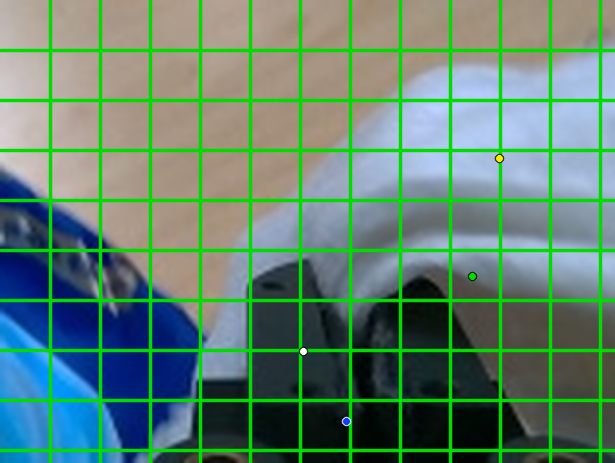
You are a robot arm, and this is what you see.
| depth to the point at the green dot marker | 107 mm. |
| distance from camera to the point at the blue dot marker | 82 mm. |
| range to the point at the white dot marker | 90 mm. |
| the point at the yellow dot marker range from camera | 108 mm. |
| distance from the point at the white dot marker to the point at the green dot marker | 27 mm. |
